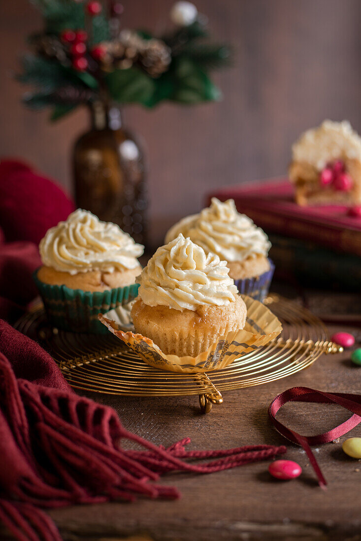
Before I pick it up, is the cupcake at pixel (186, 299) wider than 14 centimeters? Return a boolean. Answer: False
How broad is the amber glass vase at pixel (112, 172) in centimetres? Tell me briefly. Answer: Best guess: 6.6 centimeters.
The gold foil cupcake wrapper at pixel (216, 352) is how far from the camera in centimetres? Tell me briefly. Answer: 49.4 centimeters.
check: width of the frosted cupcake at pixel (85, 270) < 10 centimeters? Return a boolean. Answer: True
distance camera the cupcake at pixel (186, 299)
I need it in centimetres. Tell me briefly. Answer: Approximately 50.3 centimeters.
Compute the real length of the white frosting swirl at pixel (87, 245). I need it in centimetres. Tell me briefly. Answer: Around 7.2 centimeters, longest side.
